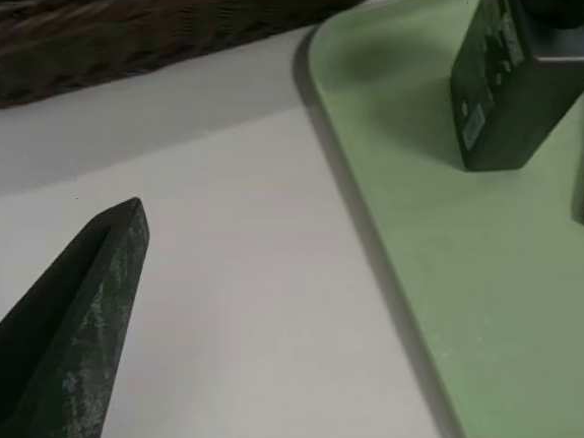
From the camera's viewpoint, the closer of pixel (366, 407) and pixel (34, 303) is pixel (34, 303).
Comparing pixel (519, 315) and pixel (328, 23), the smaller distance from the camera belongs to pixel (519, 315).
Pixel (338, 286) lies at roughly 0.32 m from the camera.
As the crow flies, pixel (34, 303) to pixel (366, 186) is 0.26 m.
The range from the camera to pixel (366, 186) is 0.34 m.
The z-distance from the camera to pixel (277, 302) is 0.32 m.
